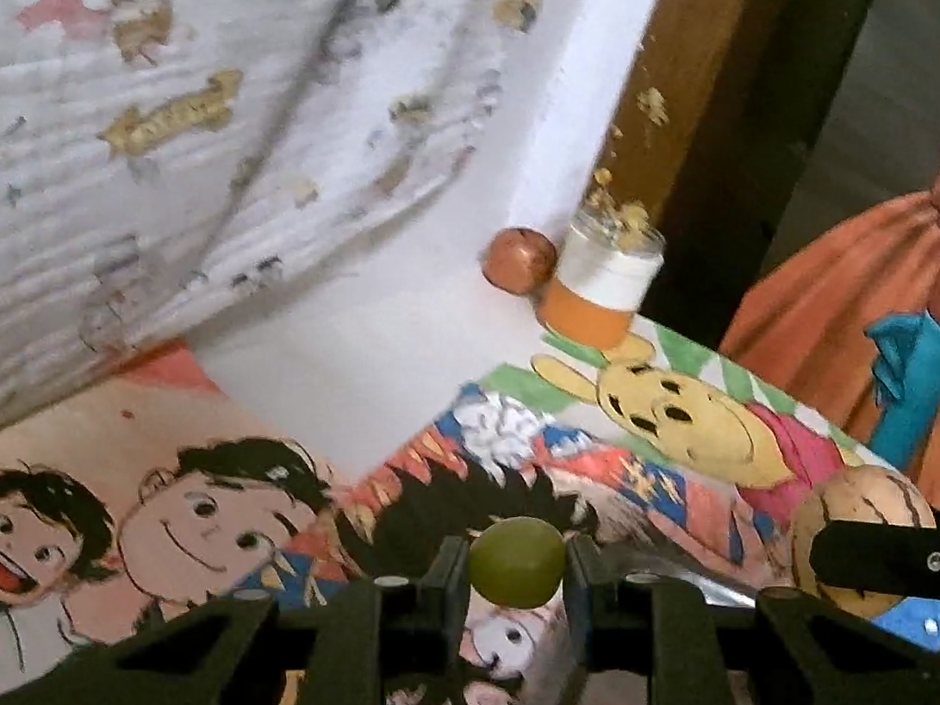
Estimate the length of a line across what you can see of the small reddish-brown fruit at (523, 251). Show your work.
Real size ≈ 6.1 cm
Edge pixels: (505, 291), (533, 230)
Apparent size = √((533 - 505)² + (291 - 230)²) = 67 px
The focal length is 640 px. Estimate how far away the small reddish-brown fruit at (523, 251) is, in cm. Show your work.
Depth = focal length · real size / apparent size = 640 · 6.1 / 67 = 58.3 cm
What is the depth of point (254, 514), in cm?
27.2
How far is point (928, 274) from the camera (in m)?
0.62
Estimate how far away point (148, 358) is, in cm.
30.9
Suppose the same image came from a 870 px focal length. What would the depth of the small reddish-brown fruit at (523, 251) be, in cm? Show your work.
Depth = focal length · real size / apparent size = 870 · 6.1 / 67 = 79.2 cm
